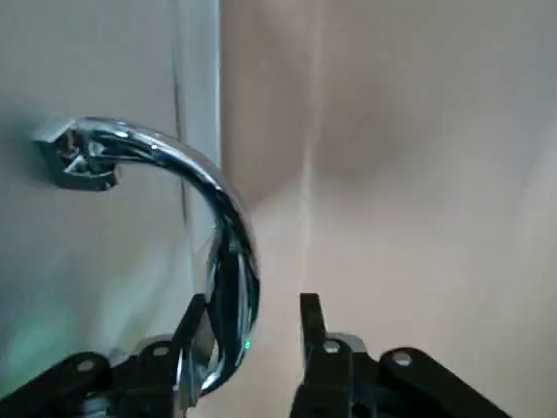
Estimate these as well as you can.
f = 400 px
* **gap fingertips the handle near [83, 149]:** 86 mm
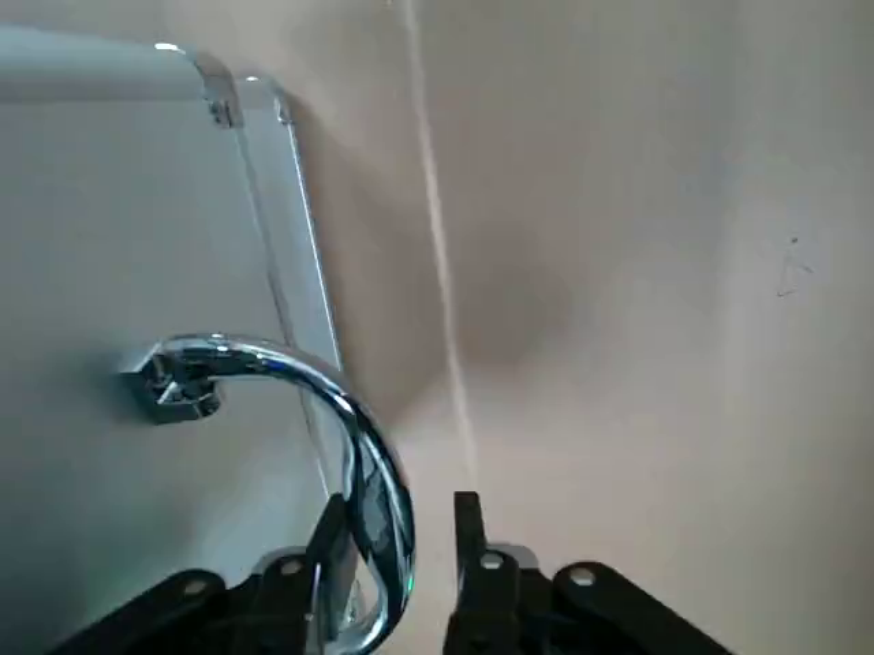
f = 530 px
* **gap fingertips the handle near [174, 378]:** 76 mm
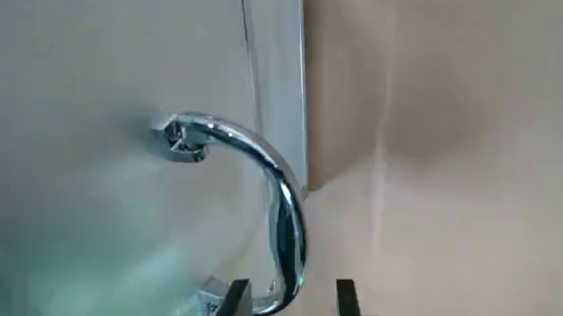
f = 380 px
* **gap fingertips the handle near [187, 133]:** 82 mm
